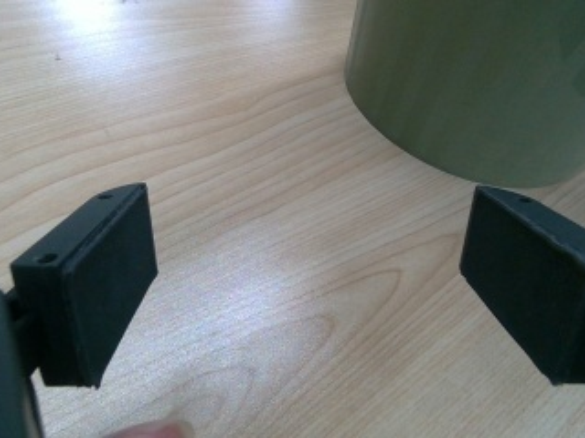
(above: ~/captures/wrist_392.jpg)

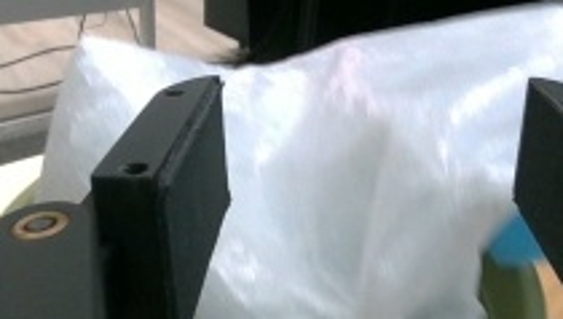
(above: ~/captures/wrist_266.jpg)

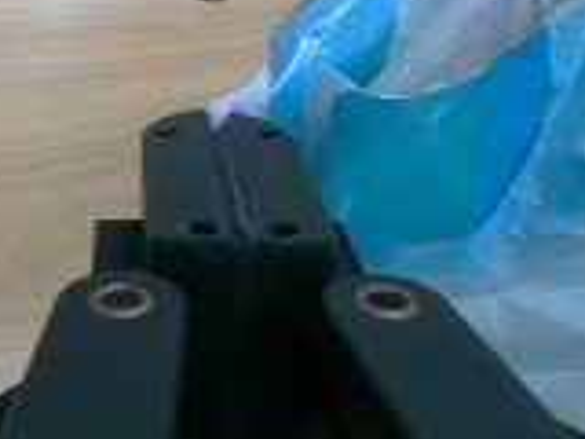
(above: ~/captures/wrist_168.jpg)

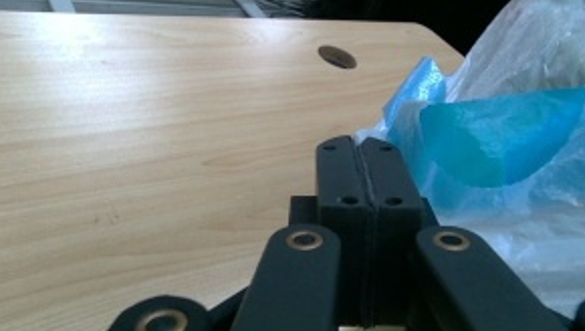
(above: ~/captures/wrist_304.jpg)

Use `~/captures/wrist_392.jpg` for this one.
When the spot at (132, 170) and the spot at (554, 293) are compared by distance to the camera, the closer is the spot at (554, 293).
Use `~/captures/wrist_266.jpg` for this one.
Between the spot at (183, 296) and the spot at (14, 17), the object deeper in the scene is the spot at (14, 17).
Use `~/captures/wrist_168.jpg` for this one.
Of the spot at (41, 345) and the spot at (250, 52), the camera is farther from the spot at (250, 52).
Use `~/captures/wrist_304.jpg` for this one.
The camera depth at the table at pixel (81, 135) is 310 millimeters.
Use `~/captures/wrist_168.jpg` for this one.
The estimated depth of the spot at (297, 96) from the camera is 154 millimeters.
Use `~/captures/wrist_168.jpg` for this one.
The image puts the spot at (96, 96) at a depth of 370 millimeters.
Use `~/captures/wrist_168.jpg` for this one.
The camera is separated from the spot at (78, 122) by 350 millimeters.
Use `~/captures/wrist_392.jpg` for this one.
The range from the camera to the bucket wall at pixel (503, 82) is 170 millimeters.
